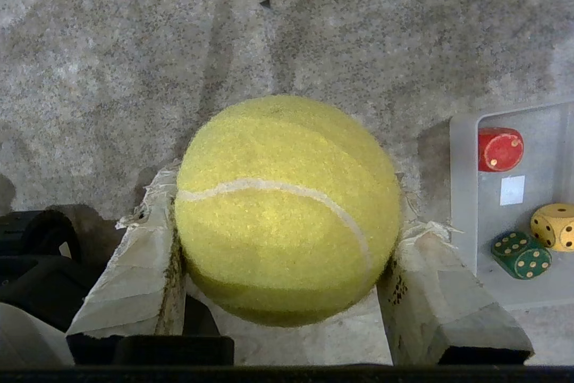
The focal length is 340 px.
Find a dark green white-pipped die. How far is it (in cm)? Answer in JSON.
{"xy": [521, 255], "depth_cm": 45.1}
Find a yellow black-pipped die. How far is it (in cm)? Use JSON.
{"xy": [560, 226], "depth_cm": 43.9}
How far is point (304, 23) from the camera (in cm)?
42.7
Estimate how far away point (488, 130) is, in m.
0.425
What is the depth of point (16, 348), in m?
0.288
